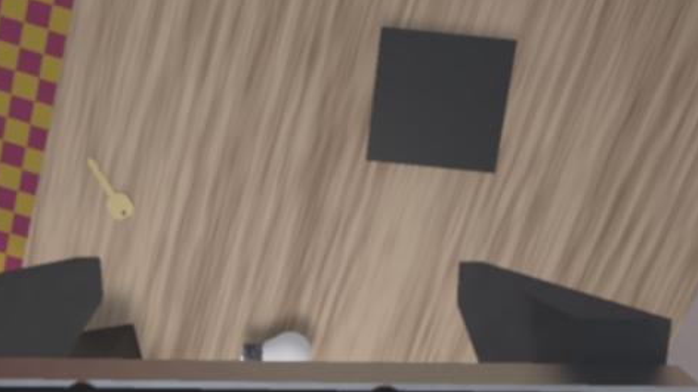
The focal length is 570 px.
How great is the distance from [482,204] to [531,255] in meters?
0.056

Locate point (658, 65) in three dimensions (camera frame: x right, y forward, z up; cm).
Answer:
(21.9, 41.6, 9.2)

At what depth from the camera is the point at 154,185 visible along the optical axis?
0.428m

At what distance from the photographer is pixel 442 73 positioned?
40.7 centimetres

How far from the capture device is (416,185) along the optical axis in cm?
43.2

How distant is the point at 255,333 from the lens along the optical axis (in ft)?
1.501

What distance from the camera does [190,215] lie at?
43.4cm

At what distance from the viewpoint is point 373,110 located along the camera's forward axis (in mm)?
412

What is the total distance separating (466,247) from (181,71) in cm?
25.0

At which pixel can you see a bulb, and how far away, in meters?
(278,349), 0.431 meters

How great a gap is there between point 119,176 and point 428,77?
24.0 centimetres

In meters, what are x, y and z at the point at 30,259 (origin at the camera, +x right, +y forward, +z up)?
(-0.250, 0.440, -0.050)

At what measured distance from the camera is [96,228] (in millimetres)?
435

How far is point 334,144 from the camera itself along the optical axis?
0.424 metres

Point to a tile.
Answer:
[439,99]

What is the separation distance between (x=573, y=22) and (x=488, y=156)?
0.108m

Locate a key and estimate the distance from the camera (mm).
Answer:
(114, 198), 427 mm
